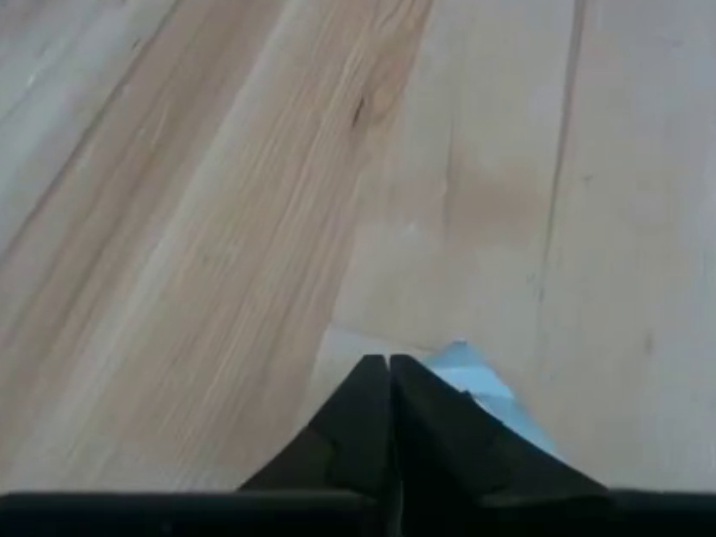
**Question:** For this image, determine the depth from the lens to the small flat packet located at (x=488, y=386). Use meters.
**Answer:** 0.112

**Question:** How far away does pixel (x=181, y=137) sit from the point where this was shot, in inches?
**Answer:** 5.7

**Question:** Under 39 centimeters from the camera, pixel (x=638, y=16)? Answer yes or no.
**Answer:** yes

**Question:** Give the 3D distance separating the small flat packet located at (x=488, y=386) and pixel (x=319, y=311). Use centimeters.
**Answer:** 3.9

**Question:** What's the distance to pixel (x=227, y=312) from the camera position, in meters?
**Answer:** 0.119

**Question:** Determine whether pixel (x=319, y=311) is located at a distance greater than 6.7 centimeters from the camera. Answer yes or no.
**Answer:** yes

